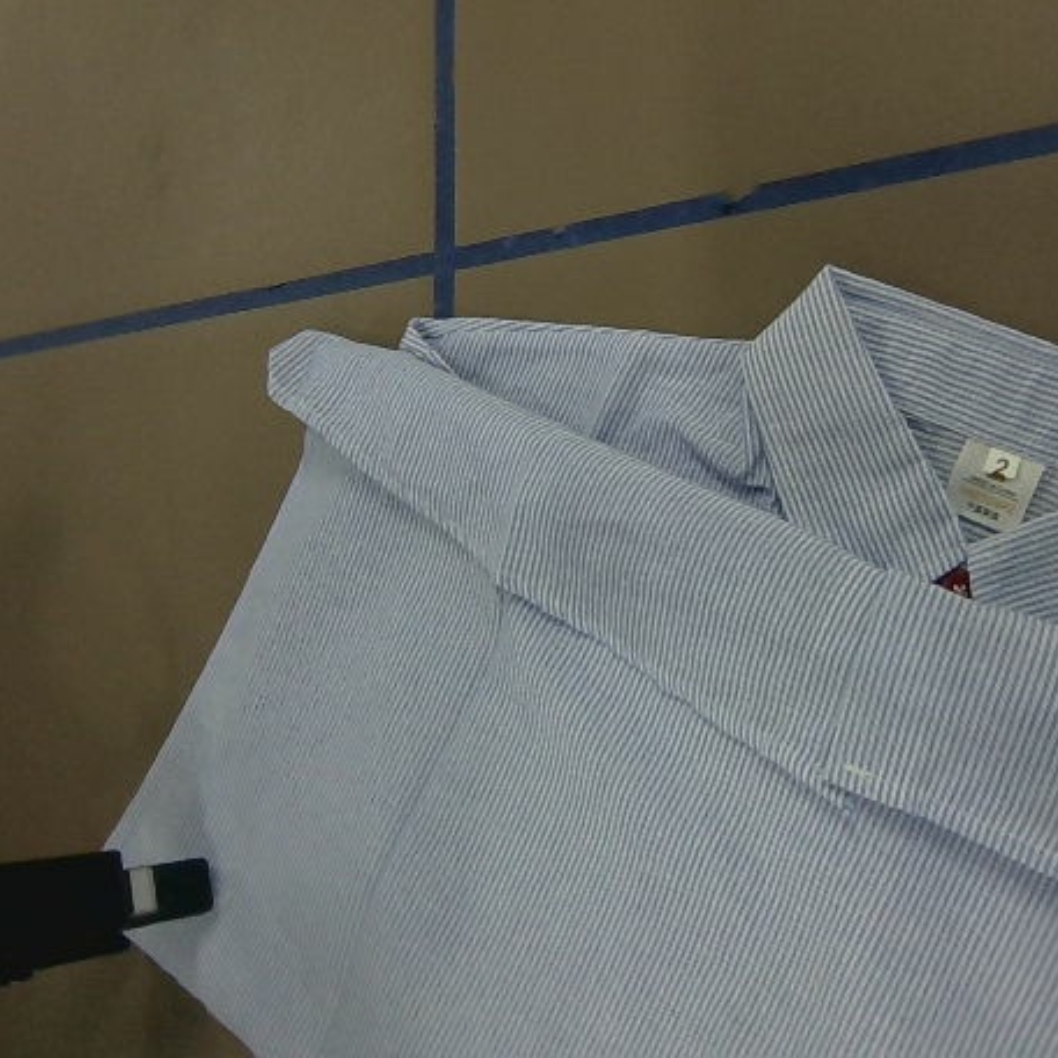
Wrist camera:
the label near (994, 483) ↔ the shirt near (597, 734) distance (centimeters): 16
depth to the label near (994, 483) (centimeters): 33
